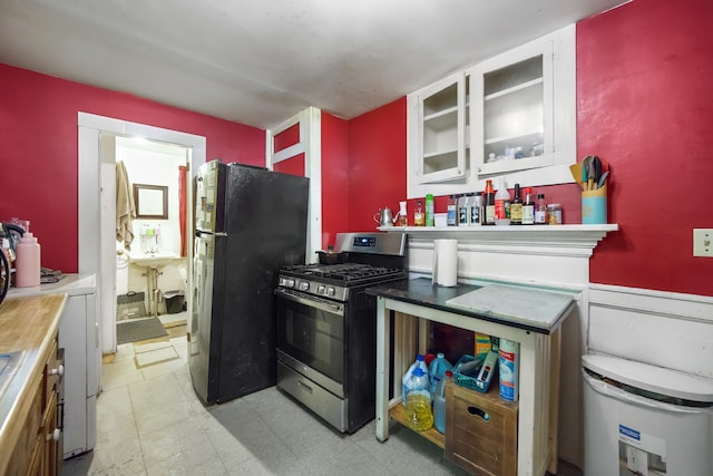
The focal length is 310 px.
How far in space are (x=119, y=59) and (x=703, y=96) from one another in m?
3.02

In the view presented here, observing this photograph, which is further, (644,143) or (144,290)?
(144,290)

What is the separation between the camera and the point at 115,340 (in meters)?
2.93

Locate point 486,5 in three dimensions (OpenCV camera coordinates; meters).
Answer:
(0.62, -1.11, 1.46)

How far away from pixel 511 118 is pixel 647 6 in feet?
2.23

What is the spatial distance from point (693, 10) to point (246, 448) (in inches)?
116

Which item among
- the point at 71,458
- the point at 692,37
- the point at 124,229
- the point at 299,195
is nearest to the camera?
the point at 692,37

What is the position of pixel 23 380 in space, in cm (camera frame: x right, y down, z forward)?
(-72, 31, 66)

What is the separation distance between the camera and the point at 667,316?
4.40 ft

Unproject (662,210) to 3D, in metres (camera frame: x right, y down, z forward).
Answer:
(1.36, -0.12, 1.36)

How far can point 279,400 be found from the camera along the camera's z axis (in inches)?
84.5

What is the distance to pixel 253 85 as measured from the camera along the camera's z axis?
2.24 meters

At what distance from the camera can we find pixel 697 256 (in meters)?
1.28

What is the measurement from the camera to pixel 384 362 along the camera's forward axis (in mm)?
1723

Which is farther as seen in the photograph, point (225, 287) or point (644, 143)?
point (225, 287)

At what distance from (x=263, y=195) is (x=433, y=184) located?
4.07 feet

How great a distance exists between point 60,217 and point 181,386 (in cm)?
149

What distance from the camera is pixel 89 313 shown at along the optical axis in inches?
63.2

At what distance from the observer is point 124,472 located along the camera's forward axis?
1515 mm

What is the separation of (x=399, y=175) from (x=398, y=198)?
19cm

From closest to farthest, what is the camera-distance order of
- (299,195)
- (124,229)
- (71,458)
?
1. (71,458)
2. (299,195)
3. (124,229)

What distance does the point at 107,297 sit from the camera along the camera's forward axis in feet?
9.51

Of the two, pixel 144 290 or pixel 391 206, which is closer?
pixel 391 206
